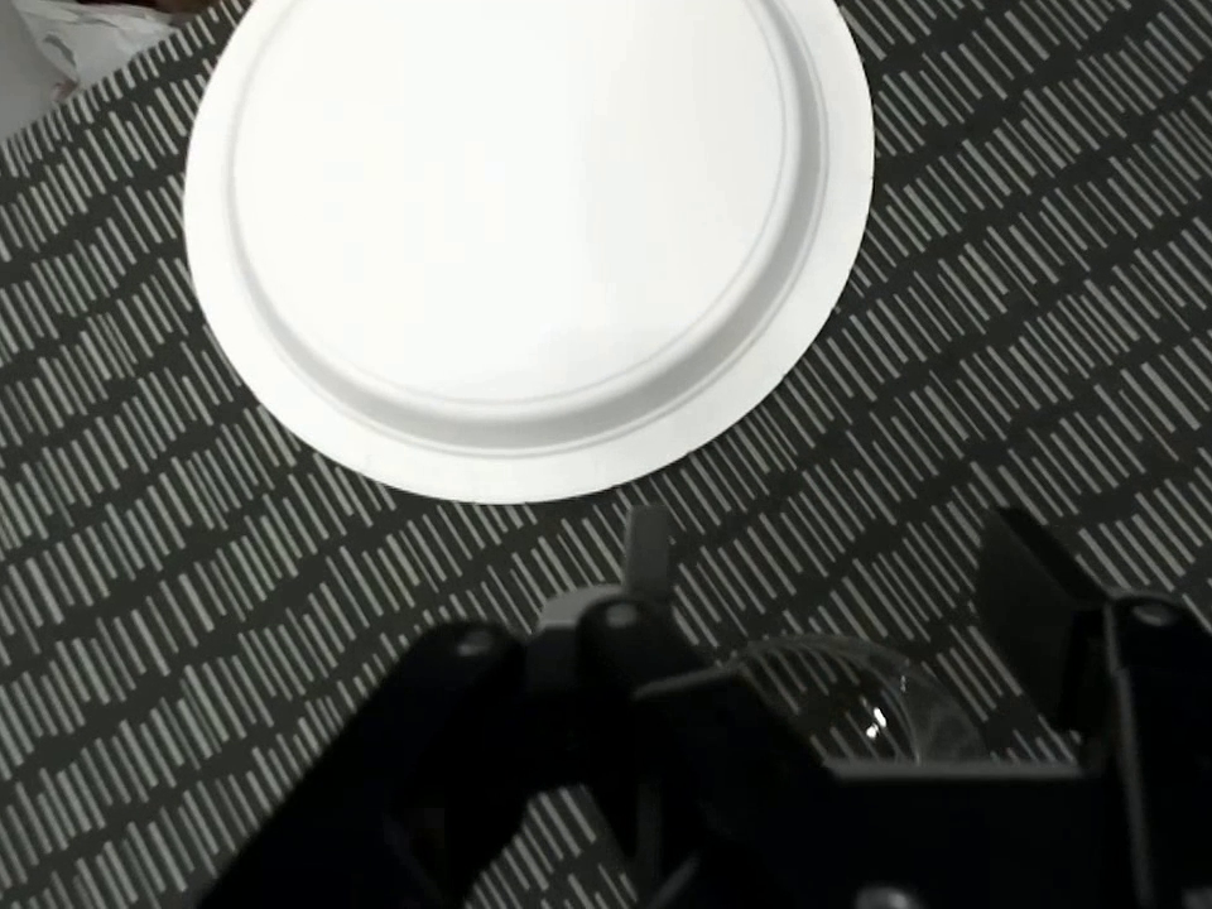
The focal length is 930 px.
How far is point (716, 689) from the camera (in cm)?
10.0
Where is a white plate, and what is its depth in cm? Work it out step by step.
Location: (530, 191)
Opposite edges: (188, 251), (856, 251)
Span in the image = 856 − 188 = 668 px
Physical span ≈ 24.7 cm
Distance = focal length × physical span / span in the image = 930 × 24.7 / 668 = 34.4 cm
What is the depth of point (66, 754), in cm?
32.4
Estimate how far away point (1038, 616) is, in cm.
14.2
